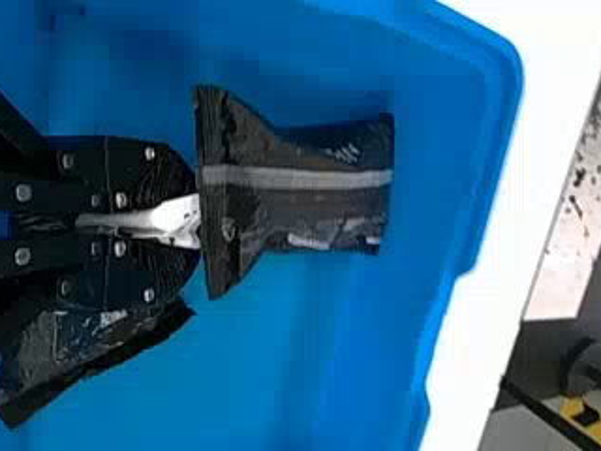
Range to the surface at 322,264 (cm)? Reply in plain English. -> I'd say 26.5 cm.
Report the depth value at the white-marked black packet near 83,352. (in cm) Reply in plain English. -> 19.0 cm from the camera.
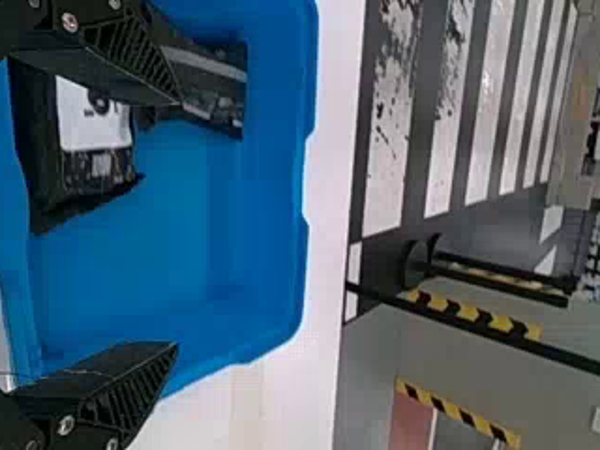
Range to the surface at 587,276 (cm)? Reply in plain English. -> I'd say 1025.5 cm.
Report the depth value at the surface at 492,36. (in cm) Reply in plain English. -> 290.1 cm from the camera.
